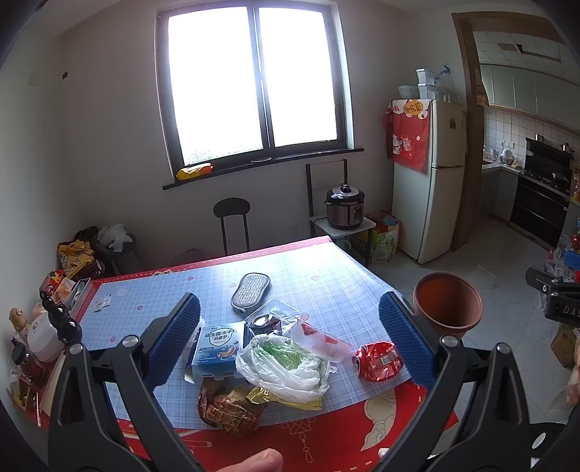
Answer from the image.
I need to know: is the crushed red can located at (379,361) nearer the camera than the brown-gold wrapper located at (232,405) is? No.
How far off is the blue-white carton located at (216,347) from whoever took this picture, in centimeters? Tell me briefly. 41.2 cm or so.
How much distance separates the camera from the brown bin located at (448,303), in centimeters? Tell me briefly. 64.0 cm.
How far away from the viewer does the point at (186,239) sit, in centimeters? Tell me briefly. Roughly 152.4 cm.
